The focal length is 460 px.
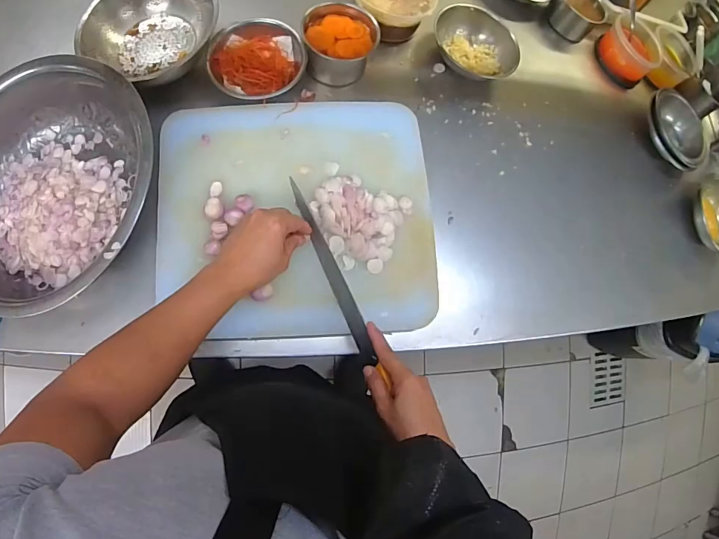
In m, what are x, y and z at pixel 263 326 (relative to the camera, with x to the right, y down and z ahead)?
(-0.127, 0.078, 0.605)

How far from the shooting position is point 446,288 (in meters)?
0.67

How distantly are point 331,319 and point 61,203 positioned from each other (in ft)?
1.39

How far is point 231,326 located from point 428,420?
0.953ft

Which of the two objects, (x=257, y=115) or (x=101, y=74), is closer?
(x=101, y=74)

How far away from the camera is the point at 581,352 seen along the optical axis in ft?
5.31

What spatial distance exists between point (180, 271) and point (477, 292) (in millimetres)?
434

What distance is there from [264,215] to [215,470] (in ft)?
1.12

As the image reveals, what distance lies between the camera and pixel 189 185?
60.0 centimetres

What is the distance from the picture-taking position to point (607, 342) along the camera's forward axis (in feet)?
5.30

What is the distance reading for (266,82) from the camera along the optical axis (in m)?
0.64

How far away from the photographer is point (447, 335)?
655 millimetres

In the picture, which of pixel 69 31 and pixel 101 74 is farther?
pixel 69 31

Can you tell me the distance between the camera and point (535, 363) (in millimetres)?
1581

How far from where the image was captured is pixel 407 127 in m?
0.67

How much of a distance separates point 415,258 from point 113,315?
430mm

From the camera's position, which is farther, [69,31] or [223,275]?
[69,31]

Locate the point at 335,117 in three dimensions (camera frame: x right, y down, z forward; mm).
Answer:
(-30, -223, 652)

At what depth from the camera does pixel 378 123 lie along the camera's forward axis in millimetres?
662

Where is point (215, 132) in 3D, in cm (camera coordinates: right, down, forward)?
(-20.3, -19.9, 61.7)

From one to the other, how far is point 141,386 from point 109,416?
0.04 meters
